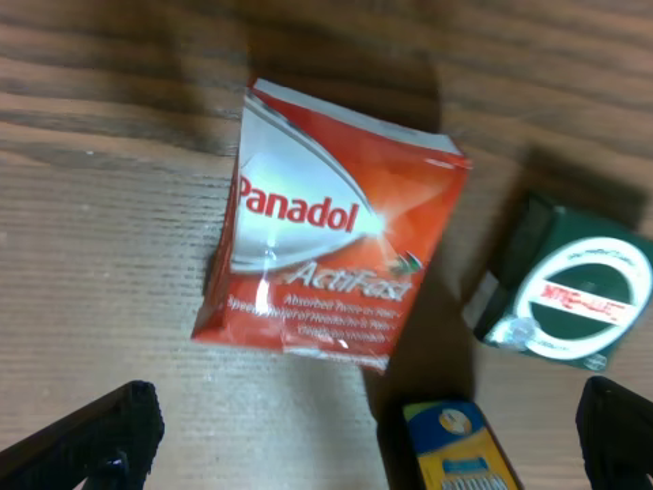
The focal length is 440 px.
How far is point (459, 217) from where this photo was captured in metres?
0.176

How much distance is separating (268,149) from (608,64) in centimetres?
13.3

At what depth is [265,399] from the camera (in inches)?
8.06

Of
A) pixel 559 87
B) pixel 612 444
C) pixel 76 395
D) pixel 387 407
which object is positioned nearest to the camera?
pixel 612 444

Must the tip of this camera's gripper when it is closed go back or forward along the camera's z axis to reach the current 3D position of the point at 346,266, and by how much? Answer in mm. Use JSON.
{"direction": "forward", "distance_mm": 43}

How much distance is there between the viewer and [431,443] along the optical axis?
180 mm

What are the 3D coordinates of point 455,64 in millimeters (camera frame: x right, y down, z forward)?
(45, -63, 152)

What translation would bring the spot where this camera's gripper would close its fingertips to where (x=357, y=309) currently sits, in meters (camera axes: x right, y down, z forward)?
(0.004, -0.013, 0.050)

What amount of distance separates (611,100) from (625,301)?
0.262 ft

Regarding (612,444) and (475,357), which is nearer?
(612,444)

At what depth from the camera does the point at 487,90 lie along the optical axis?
0.157 metres

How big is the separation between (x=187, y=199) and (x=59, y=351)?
8.5 cm

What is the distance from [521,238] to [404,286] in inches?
2.32

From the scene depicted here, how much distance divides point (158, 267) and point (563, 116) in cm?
16.6

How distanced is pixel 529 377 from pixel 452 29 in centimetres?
16.8

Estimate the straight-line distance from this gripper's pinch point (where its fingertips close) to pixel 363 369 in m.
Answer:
0.112

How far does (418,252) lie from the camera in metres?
0.140

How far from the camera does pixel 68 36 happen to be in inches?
5.50

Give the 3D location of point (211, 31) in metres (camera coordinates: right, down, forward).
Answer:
(-0.036, -0.067, 0.142)

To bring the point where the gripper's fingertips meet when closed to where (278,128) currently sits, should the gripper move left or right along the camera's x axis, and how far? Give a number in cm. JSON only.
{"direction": "left", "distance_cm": 1.9}

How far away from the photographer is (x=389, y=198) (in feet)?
0.430

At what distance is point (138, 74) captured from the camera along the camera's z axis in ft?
0.478

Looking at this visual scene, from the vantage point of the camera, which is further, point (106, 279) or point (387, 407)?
point (387, 407)

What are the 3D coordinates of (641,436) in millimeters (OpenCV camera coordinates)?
(54, 33, 71)

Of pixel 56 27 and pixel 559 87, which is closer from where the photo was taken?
pixel 56 27

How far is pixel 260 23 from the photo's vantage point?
14.2 centimetres

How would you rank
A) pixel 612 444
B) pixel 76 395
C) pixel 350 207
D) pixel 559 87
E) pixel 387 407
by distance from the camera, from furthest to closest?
1. pixel 387 407
2. pixel 76 395
3. pixel 559 87
4. pixel 350 207
5. pixel 612 444
